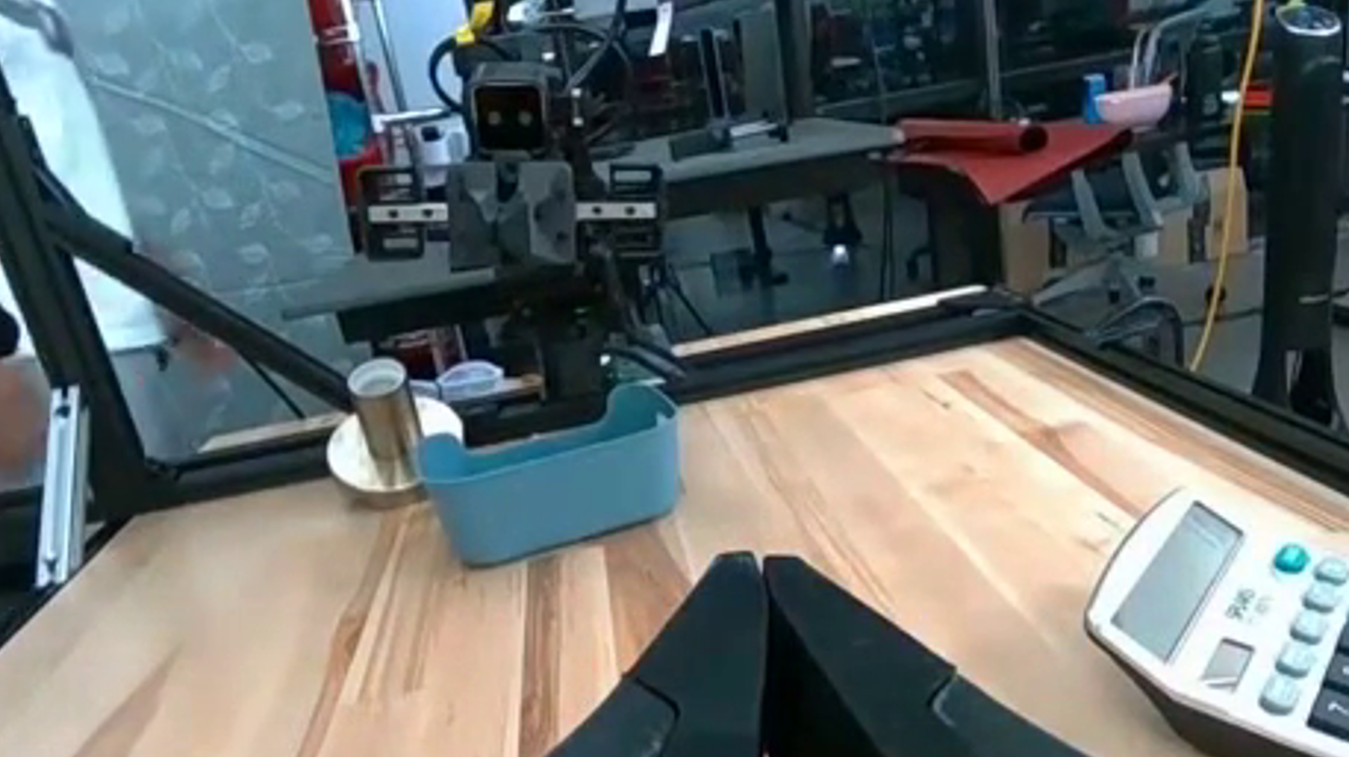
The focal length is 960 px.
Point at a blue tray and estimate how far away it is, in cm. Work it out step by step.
Location: (581, 484)
Opposite edges: (436, 508), (677, 443)
Span in pixels = √((677 - 436)² + (508 - 443)²) = 250 px
True span ≈ 14.0 cm
Depth = focal length · true span / span in pixels = 960 · 14.0 / 250 = 53.8 cm
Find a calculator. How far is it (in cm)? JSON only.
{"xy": [1321, 661], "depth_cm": 32.3}
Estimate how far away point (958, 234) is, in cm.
286.7
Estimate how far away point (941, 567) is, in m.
0.467
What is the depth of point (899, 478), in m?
0.569
